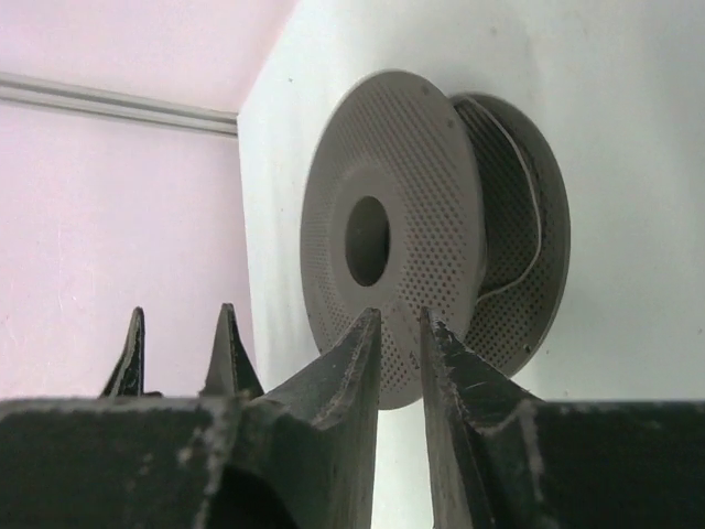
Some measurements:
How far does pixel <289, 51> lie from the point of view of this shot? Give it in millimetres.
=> Approx. 578 millimetres
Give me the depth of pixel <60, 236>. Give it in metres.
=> Approx. 0.685 metres
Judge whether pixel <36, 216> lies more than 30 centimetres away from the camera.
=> Yes
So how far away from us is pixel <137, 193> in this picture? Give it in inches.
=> Approx. 29.5 inches
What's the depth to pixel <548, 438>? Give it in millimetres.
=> Approx. 32 millimetres
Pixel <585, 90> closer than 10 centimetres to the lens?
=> No
